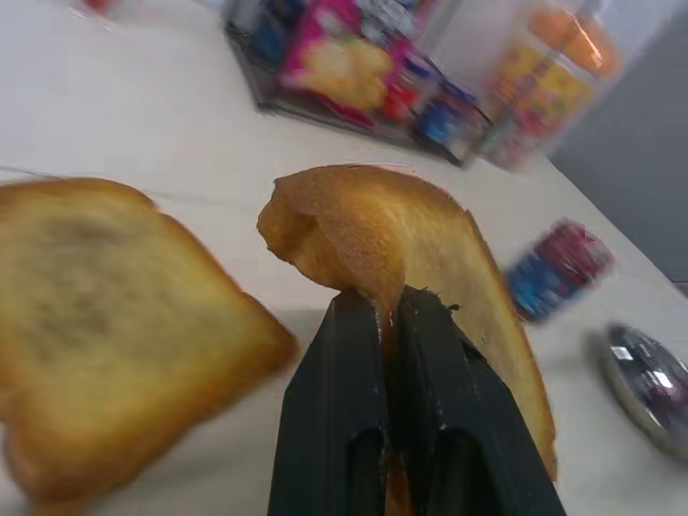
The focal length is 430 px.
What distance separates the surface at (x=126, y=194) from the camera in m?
0.222
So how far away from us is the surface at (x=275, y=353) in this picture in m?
0.201
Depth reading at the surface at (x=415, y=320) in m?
0.076
